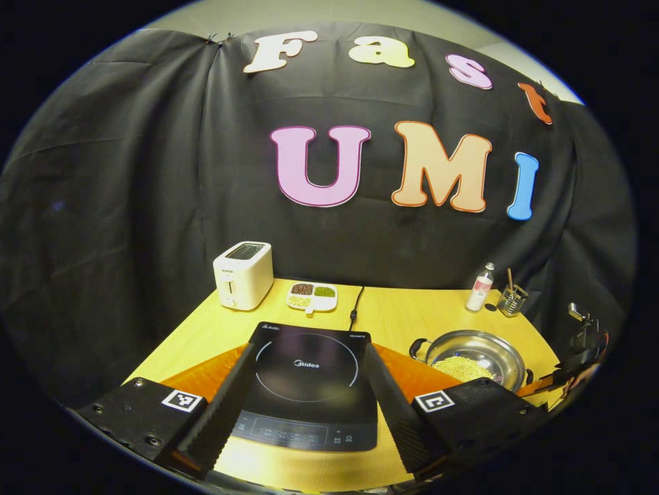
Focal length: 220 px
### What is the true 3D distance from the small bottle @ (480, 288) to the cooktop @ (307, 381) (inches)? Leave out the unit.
23.8

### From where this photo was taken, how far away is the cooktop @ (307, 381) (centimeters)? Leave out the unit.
32.4

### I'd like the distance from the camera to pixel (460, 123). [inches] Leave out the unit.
19.9

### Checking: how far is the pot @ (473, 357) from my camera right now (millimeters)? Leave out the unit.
384

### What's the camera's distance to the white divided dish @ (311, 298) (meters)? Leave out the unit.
0.664

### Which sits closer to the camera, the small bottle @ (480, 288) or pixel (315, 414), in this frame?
pixel (315, 414)

